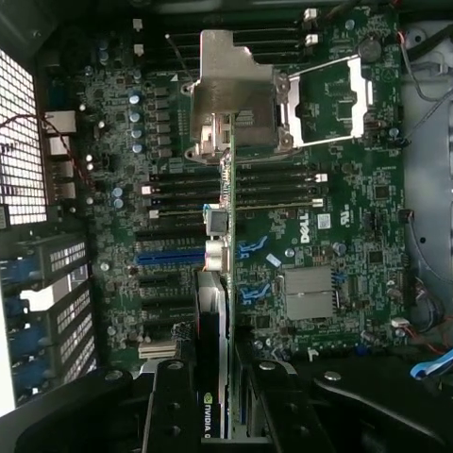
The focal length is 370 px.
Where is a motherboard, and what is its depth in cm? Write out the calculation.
Location: (316, 276)
Endpoints: (78, 198), (402, 177)
Size in the image = √((402 − 78)² + (198 − 177)²) = 325 px
Physical size ≈ 28.9 cm
Distance = focal length × physical size / size in the image = 370 × 28.9 / 325 = 32.9 cm
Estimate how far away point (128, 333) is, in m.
0.336
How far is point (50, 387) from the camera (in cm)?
22.8
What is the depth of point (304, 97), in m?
0.325
